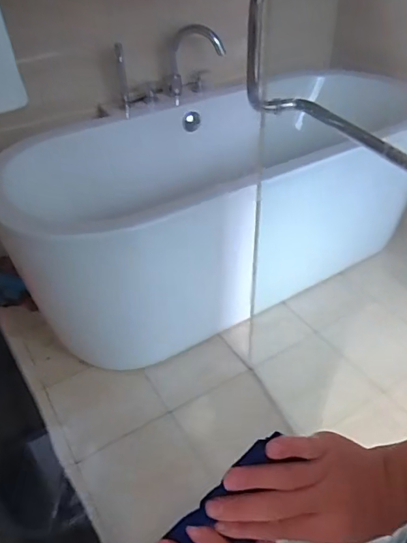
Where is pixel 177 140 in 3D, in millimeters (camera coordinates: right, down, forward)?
(-101, -506, 1788)

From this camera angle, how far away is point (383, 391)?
1.448m

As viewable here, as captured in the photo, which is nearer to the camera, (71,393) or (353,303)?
(71,393)

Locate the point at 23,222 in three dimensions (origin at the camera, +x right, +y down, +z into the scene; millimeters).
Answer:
(-434, -119, 1116)

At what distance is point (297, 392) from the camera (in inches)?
56.81

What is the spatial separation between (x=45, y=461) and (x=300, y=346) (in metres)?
0.838

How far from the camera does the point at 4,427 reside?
124.0 cm

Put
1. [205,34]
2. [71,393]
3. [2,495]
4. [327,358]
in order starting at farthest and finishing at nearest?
[205,34] > [327,358] > [71,393] > [2,495]

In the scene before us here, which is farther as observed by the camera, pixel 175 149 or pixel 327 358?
pixel 175 149

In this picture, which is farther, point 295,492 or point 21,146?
point 21,146

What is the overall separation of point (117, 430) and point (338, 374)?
0.710 m

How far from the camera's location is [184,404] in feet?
4.560

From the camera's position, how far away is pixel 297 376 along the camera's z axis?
1477mm

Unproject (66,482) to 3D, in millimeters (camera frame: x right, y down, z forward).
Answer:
(-346, 532, 1167)

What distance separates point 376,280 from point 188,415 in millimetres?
861

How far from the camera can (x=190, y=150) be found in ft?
6.070

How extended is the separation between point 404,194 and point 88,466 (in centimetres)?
136.4

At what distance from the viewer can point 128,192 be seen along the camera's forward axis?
1.887m

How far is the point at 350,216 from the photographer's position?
5.479 feet

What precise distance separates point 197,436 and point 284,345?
1.381 feet

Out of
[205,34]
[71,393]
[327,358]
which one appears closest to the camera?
[71,393]

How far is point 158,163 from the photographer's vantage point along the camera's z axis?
6.038ft

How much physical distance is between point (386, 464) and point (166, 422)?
1064mm
